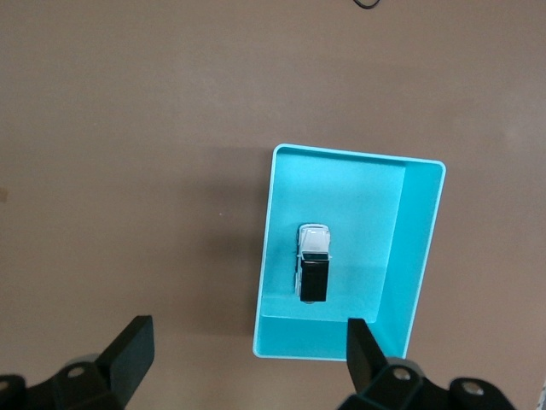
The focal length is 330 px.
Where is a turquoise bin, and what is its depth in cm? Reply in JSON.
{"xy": [376, 201], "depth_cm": 56.1}
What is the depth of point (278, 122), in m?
0.52
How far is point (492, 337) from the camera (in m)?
0.63
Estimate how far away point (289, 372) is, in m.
0.62
